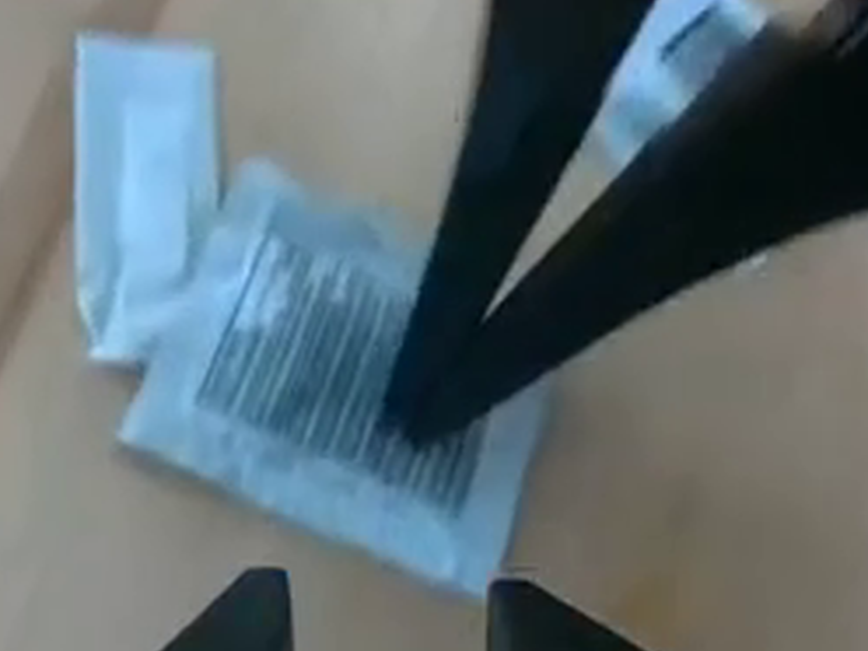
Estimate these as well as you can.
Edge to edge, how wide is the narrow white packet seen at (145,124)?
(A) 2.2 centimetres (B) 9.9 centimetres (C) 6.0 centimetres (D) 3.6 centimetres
A
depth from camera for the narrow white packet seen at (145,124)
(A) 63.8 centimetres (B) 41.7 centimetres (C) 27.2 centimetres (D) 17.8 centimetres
D
